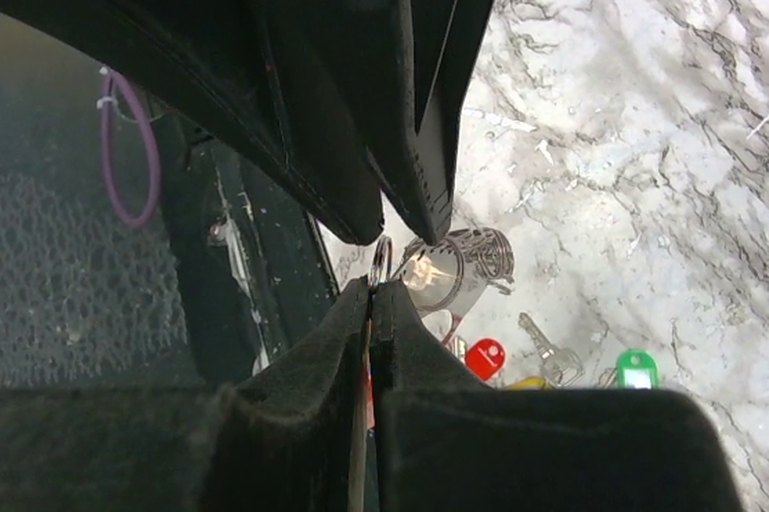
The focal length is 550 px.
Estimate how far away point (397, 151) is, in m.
0.095
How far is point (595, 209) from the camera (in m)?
0.356
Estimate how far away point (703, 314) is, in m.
0.322
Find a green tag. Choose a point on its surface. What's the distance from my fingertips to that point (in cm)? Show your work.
Where the fingertips would meet: at (375, 288), depth ≈ 14.9 cm
Green tag: at (636, 367), depth ≈ 32.5 cm
Ahead = object depth − fingertip depth = 32.5 − 14.9 = 17.6 cm
Right of the fingertips ≈ 14.8 cm
Down from the fingertips ≈ 6.9 cm
Distance = √(ahead² + right² + down²) = √(17.6² + 14.8² + 6.9²) = 24.0 cm
